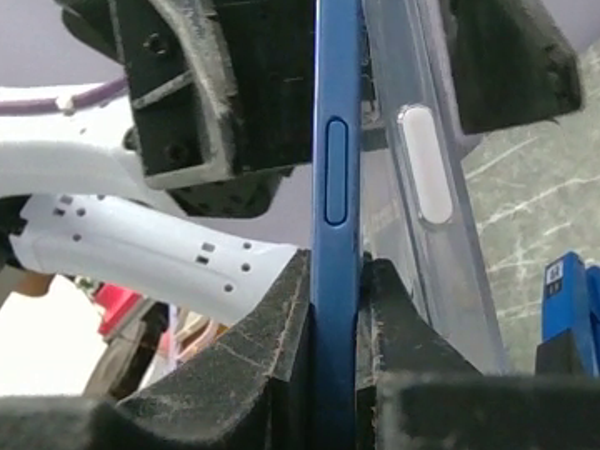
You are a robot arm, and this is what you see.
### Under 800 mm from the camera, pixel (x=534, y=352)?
Yes.

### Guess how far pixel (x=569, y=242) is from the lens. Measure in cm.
52.9 cm.

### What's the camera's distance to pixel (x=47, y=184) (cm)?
43.5 cm.

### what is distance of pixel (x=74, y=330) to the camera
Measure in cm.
257.6 cm.

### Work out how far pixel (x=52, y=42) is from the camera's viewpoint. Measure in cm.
75.3 cm.

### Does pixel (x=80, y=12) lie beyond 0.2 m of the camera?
Yes.

